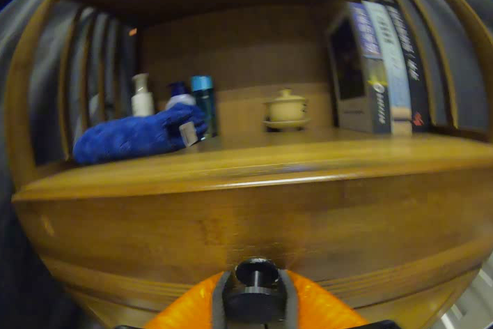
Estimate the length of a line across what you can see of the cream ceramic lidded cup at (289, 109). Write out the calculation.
True size ~ 7.2 cm
Edges: (266, 112), (306, 108)
Size in the image = sqrt((306 - 266)**2 + (112 - 108)**2) = 40 px
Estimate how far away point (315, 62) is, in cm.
41.9
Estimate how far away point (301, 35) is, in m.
0.398
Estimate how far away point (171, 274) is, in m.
0.148
